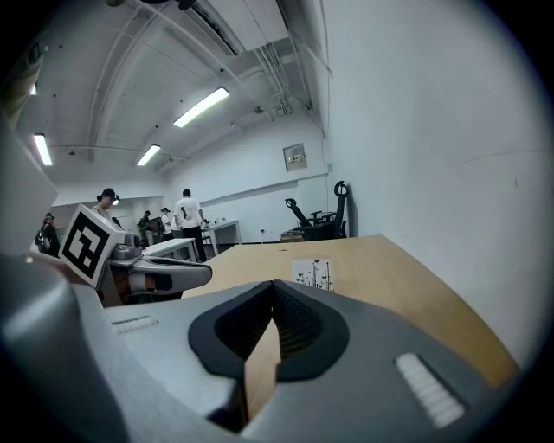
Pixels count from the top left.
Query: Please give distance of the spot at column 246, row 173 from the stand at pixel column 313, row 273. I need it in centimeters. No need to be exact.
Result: About 311 centimeters apart.
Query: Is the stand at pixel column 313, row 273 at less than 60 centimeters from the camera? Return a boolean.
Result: true
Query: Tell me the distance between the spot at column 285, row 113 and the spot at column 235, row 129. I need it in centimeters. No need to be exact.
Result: 128 centimeters or so.
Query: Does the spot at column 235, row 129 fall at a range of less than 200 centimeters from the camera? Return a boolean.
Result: false
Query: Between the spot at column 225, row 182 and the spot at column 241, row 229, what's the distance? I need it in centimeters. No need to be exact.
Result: Close to 134 centimeters.
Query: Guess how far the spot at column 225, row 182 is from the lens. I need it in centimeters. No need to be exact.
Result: Somewhere near 330 centimeters.
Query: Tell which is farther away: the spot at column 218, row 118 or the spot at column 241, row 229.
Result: The more distant is the spot at column 241, row 229.
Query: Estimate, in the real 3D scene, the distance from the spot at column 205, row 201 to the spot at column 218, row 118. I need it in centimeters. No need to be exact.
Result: About 229 centimeters, straight-line.
